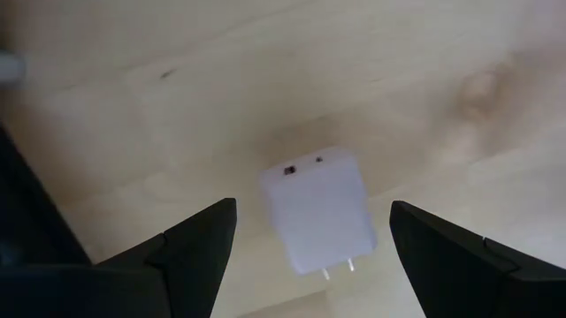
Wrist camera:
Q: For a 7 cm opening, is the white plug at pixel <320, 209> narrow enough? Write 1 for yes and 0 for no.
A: 1
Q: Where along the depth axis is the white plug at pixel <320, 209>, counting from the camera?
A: 11.9 cm.
